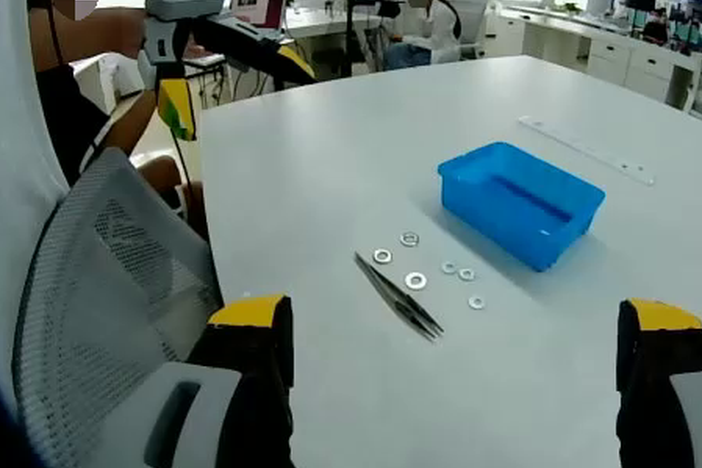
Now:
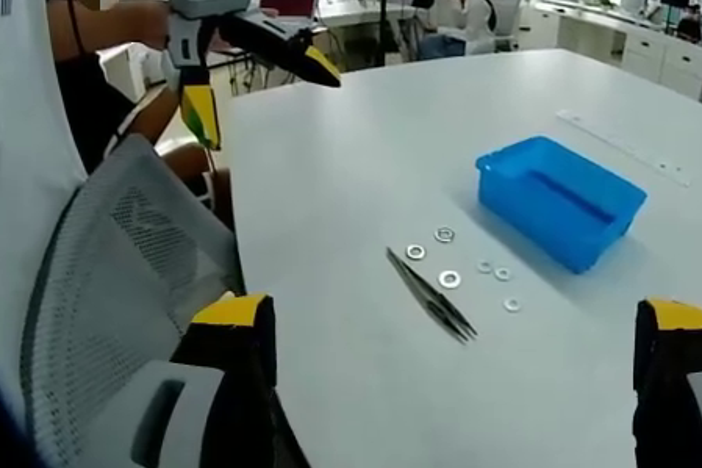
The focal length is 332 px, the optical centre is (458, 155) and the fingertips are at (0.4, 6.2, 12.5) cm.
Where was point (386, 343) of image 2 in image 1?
[357, 344]
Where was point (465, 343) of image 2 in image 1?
[432, 340]
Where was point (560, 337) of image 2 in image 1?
[524, 333]
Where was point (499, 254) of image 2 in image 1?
[463, 255]
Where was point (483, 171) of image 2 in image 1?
[445, 176]
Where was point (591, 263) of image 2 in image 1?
[553, 261]
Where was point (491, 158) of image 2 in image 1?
[453, 164]
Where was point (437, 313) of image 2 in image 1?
[404, 313]
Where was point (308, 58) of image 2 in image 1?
[281, 56]
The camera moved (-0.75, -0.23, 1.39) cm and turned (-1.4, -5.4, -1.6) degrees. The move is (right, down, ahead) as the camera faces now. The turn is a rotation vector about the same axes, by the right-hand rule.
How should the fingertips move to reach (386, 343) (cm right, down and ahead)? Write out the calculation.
Same point in image 1: (357, 344)
Lens distortion: too large to triangulate
Depth by eye ≈ 22.4 cm
Right of the camera ≈ -5.5 cm
Down from the camera ≈ 14.6 cm
From the fingertips = (right, down, depth) - fingertips = (-5.5, 14.6, 22.4) - (0.4, 6.2, 12.5) = (-5.9, 8.4, 9.9) cm
Would the fingertips close on that exact spot? no
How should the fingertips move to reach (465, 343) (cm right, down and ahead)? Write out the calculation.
Same point in image 1: (432, 340)
Lens distortion: large, but it has little effect on this depth
Without the rotation = (432, 340) rotated by (1.4, 5.4, 1.6) degrees = (459, 329)
Parallax in y = 329 - 343 = -14 px
Pixels from centre = 329 - 155 = 174 px
Depth = (focal length · move down - pixels from centre · move ahead) / parallax = (332 · (-0.23) - 174 · 1.39) / (-14) = (-76.36 - 241.86) / (-14) = -318.22 / (-14) = 22.7 cm
Right of the camera ≈ 0.5 cm
Down from the camera ≈ 14.6 cm
From the fingertips = (right, down, depth) - fingertips = (0.5, 14.6, 22.7) - (0.4, 6.2, 12.5) = (0.1, 8.4, 10.2) cm
Would the fingertips close on that exact spot? no
